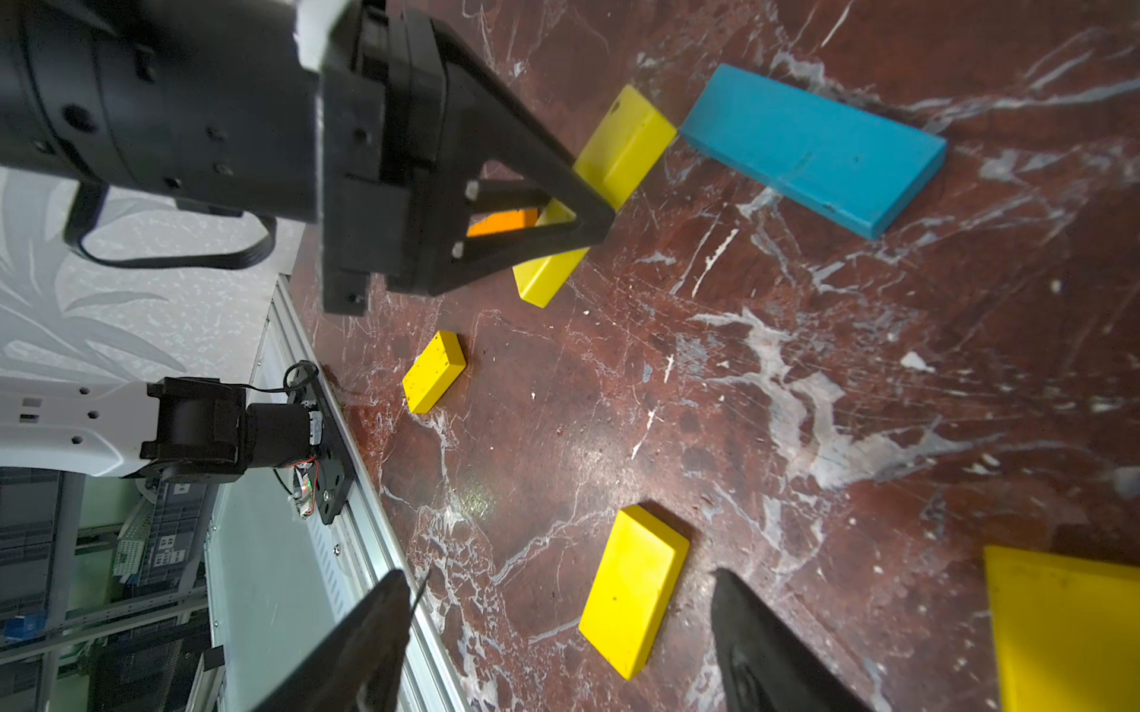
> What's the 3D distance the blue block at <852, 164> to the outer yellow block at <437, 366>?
Straight-line distance, the blue block at <852, 164> to the outer yellow block at <437, 366>: 25.2 cm.
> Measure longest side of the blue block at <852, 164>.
In real life, the blue block at <852, 164> is about 9.0 cm long.
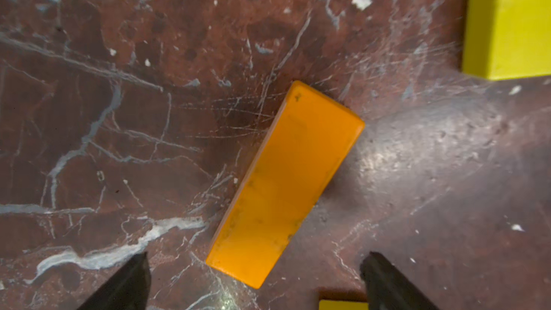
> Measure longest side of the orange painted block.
In real life, the orange painted block is about 8.7 cm long.
